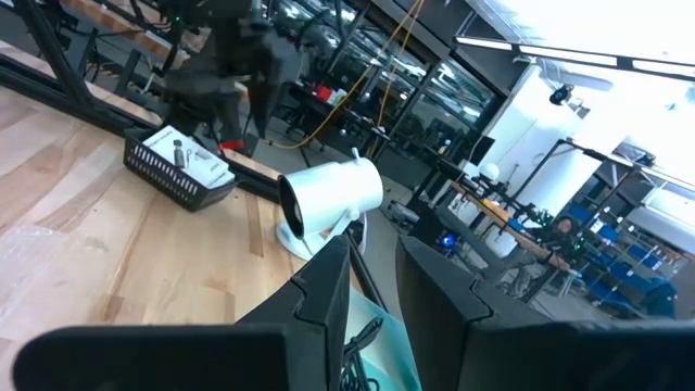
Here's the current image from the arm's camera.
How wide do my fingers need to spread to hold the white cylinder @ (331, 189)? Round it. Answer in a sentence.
To grasp the white cylinder @ (331, 189), the gripper must open about 9 cm.

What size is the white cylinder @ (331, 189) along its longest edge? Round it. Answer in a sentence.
Based on the photo, the length of the white cylinder @ (331, 189) is estimated at 17 cm.

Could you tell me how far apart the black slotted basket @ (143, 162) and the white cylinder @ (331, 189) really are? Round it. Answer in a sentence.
A straight line from the black slotted basket @ (143, 162) to the white cylinder @ (331, 189) would be 27 cm long.

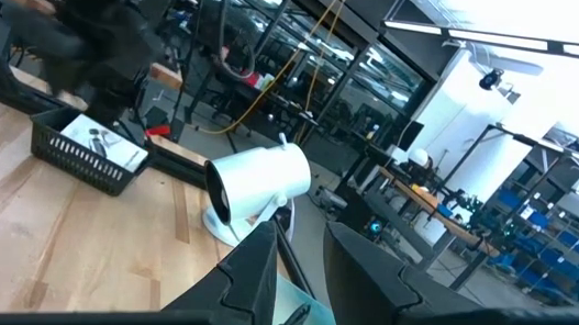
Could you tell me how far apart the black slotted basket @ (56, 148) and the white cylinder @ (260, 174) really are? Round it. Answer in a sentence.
A straight line from the black slotted basket @ (56, 148) to the white cylinder @ (260, 174) would be 28 cm long.

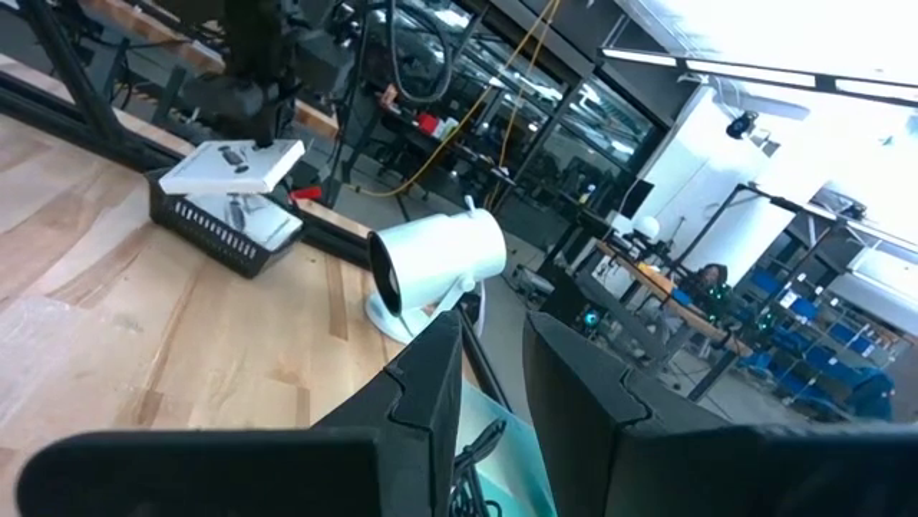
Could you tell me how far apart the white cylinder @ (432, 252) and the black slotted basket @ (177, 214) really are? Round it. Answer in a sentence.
A straight line from the white cylinder @ (432, 252) to the black slotted basket @ (177, 214) would be 27 cm long.

